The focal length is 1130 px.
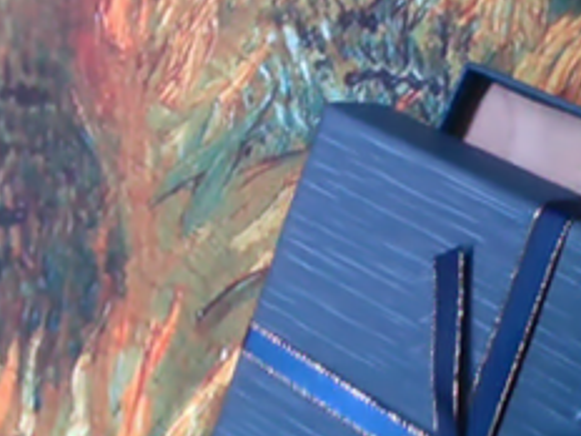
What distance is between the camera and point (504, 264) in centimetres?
29.1

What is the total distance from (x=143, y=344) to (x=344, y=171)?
6.00 inches

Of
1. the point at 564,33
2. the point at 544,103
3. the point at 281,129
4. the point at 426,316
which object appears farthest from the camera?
the point at 281,129

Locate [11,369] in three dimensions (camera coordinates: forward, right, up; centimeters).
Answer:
(45.3, -10.7, -5.8)

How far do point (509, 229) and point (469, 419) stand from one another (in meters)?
0.052

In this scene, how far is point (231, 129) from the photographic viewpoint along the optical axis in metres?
0.434

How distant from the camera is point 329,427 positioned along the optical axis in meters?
0.325

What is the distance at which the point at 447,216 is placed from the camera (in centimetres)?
30.0

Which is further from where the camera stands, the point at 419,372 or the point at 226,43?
the point at 226,43

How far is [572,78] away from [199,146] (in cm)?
14.4

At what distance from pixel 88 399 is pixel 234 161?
0.346 ft

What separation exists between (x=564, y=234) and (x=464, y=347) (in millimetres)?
42

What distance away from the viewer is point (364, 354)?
318 mm

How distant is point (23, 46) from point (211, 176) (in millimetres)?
97

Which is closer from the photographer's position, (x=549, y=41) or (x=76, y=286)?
(x=549, y=41)

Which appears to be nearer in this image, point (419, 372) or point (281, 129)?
point (419, 372)

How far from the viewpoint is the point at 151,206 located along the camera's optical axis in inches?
17.39

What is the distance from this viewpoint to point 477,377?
0.298m

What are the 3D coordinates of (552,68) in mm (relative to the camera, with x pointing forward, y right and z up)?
(396, 94, 53)

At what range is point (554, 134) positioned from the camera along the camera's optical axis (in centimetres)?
33.5

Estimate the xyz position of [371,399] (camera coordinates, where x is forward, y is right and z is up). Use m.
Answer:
(0.317, 0.023, -0.050)

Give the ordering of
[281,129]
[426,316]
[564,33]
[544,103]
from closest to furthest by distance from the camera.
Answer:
[426,316]
[544,103]
[564,33]
[281,129]

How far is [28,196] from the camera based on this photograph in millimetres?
457
